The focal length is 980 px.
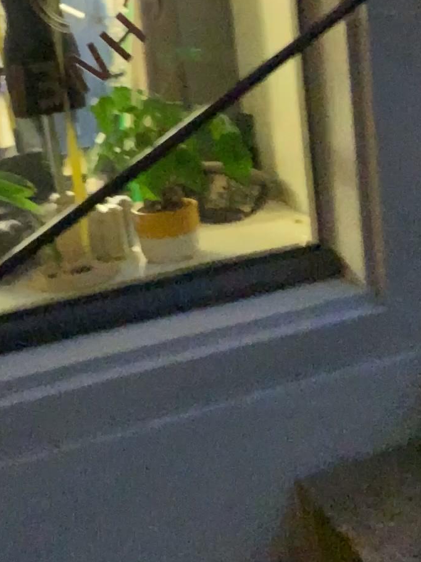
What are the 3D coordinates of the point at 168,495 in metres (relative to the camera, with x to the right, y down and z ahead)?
(-0.07, 0.37, 1.79)

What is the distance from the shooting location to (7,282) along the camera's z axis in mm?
1956

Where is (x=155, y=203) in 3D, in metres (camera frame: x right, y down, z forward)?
(-0.12, -0.16, 2.06)

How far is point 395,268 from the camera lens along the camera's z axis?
186 centimetres

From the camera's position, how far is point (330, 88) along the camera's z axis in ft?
6.86

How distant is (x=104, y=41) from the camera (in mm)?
1750

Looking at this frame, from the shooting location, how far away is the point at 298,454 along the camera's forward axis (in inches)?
73.2

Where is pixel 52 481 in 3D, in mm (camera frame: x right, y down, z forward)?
(-264, 333, 1702)

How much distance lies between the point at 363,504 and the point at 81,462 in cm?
49

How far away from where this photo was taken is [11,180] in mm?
1959

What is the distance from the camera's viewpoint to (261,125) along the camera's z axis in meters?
2.31

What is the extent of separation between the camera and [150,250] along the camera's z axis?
80.7 inches

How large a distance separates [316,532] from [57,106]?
90 centimetres

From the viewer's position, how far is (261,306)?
6.05ft
